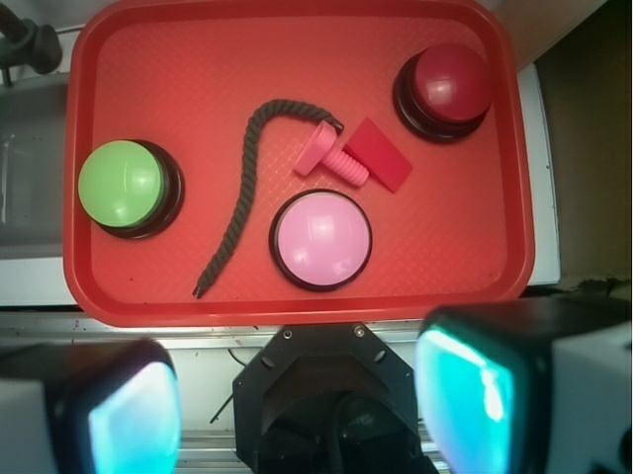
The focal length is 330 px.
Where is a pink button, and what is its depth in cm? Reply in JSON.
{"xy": [322, 239], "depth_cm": 25.2}
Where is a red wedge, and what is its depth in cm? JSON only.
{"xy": [381, 153], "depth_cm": 27.8}
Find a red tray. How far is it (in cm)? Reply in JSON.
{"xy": [197, 59], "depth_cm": 29.5}
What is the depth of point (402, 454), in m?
0.18
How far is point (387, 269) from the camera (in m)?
0.28
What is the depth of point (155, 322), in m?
0.27
